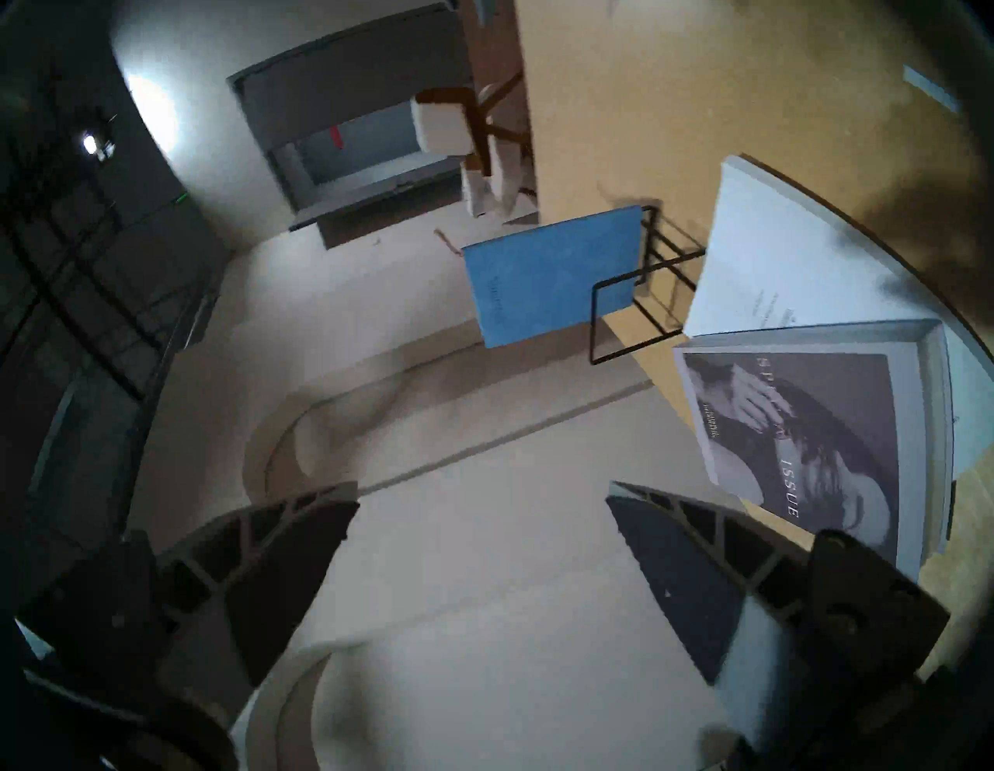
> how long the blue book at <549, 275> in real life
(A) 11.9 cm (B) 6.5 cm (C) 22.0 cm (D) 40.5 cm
C
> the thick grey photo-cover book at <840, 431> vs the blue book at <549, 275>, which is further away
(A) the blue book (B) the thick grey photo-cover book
A
